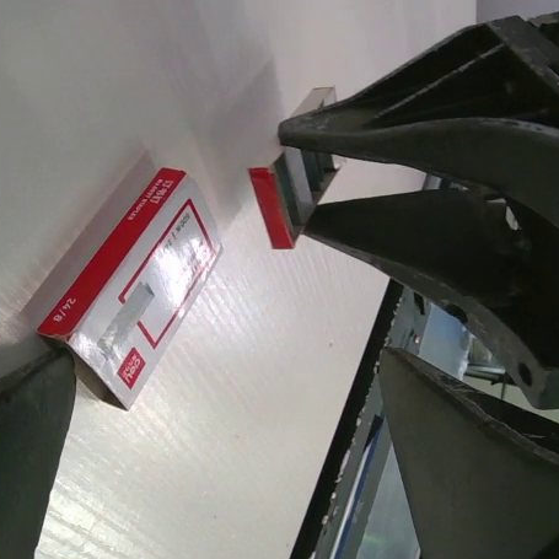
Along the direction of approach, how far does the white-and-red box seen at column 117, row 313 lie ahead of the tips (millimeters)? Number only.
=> 13
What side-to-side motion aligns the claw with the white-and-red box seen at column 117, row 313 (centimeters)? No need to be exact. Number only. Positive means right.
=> -3
